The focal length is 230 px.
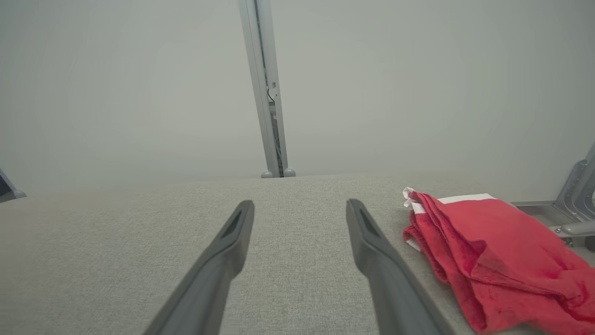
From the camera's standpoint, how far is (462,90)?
1.989 feet

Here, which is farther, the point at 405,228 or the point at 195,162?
the point at 195,162

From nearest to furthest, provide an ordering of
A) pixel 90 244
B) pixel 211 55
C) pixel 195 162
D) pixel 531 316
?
pixel 531 316, pixel 90 244, pixel 211 55, pixel 195 162

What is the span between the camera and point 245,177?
0.769 metres

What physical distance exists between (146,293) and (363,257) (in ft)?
0.802

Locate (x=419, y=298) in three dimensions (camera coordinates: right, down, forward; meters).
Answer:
(0.033, 0.030, 0.061)

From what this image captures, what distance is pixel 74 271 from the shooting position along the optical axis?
0.261 metres

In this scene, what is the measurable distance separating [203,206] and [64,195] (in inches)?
13.95

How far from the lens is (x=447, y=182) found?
15.61 inches

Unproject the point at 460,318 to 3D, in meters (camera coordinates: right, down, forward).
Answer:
(0.139, 0.112, 0.189)

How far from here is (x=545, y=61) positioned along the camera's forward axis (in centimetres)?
55.3

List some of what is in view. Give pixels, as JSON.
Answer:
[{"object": "metal bracket", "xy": [580, 201]}]

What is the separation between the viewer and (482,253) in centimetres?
17.3

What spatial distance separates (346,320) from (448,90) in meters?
0.666

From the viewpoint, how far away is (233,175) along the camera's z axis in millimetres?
768

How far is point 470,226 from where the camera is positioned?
0.696ft

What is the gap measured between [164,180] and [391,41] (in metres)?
0.796

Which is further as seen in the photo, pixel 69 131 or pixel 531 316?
pixel 69 131
